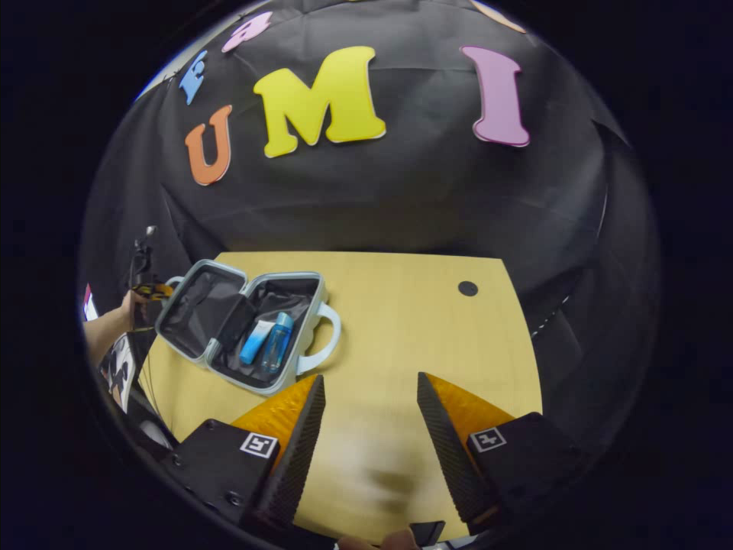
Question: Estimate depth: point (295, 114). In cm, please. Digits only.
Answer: 52.9

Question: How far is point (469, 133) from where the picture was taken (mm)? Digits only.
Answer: 498

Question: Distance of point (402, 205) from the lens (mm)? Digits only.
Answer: 688

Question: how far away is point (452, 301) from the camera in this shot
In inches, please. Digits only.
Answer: 22.7

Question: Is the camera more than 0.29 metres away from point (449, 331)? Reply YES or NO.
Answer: YES

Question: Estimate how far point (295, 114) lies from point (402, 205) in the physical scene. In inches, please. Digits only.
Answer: 16.7

